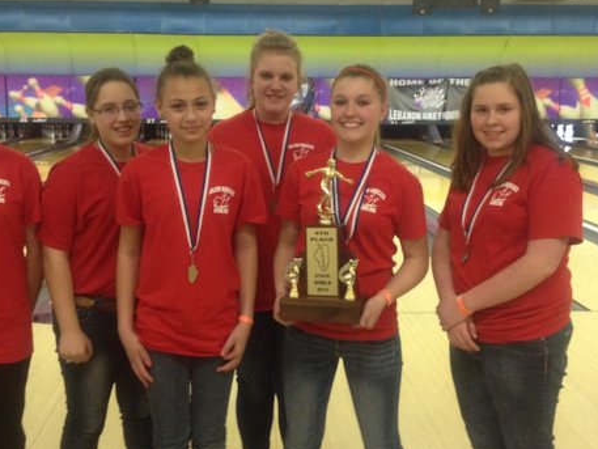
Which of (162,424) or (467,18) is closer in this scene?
(162,424)

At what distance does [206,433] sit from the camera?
5.58ft

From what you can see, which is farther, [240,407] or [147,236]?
[240,407]

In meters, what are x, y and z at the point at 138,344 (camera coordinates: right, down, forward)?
(-0.37, 0.28, 1.65)

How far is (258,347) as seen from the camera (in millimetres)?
1932

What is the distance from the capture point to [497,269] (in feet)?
5.29

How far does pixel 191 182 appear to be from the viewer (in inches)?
65.0

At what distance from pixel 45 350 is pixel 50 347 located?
4cm

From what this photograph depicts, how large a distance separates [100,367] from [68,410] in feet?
0.49

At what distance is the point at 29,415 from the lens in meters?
2.58

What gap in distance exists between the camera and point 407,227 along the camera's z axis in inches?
65.3

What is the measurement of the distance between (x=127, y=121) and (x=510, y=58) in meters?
10.9

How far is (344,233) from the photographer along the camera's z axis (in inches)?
62.9

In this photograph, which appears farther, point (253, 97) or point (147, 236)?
point (253, 97)

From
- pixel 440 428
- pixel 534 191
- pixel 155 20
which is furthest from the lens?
pixel 155 20

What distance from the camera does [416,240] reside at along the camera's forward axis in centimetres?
167

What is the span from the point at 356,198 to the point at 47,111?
35.1ft

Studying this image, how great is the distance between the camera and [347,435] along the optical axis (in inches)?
99.0

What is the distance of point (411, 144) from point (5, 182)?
10661 mm

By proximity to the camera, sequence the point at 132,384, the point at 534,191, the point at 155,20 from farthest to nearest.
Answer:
the point at 155,20 → the point at 132,384 → the point at 534,191

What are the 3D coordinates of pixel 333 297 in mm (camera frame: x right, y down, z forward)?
(74, 159, 1561)

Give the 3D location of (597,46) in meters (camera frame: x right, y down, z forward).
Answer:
(4.80, -2.87, 11.61)

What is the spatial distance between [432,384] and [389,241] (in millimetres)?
1424
